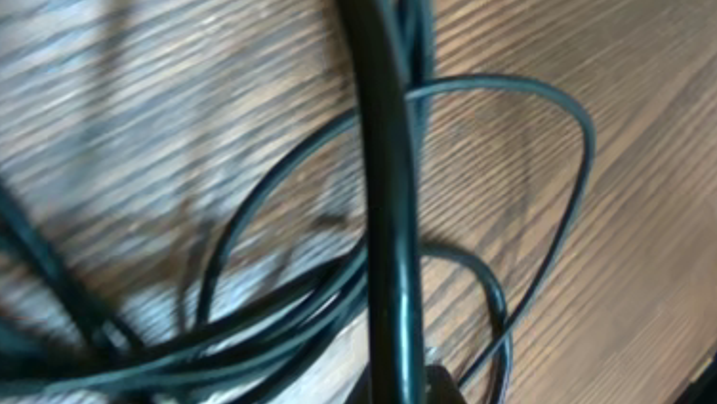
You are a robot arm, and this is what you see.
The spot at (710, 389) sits 34.7 cm from the camera.
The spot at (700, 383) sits 35.1 cm from the camera.
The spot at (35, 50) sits 12.1 cm from the camera.
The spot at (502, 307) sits 22.4 cm from the camera.
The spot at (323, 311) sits 17.0 cm from the camera.
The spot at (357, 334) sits 19.0 cm from the camera.
